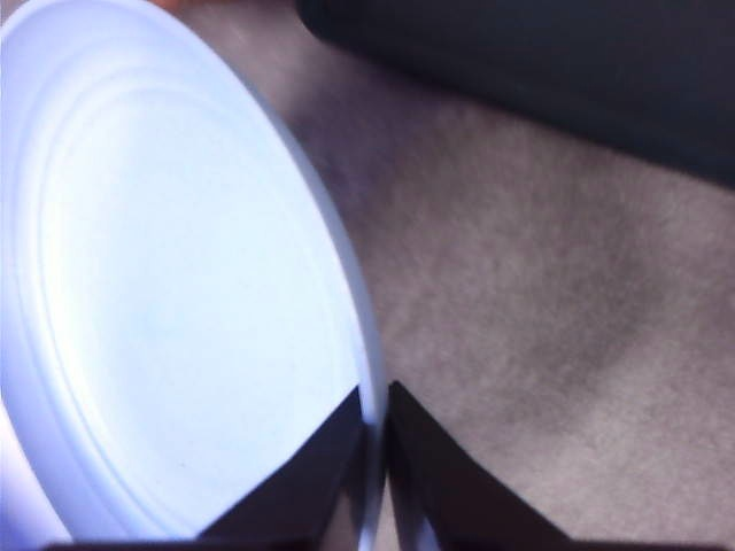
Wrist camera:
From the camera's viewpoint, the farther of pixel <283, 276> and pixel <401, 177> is pixel <401, 177>.
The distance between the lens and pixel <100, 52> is 14.4 centimetres.
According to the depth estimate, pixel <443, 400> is 22.8 centimetres from the camera.
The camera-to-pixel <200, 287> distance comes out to 15.3 centimetres.
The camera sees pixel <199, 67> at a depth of 12.9 centimetres.
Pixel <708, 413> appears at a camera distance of 18.9 centimetres.
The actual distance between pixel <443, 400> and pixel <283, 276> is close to 12.2 centimetres.
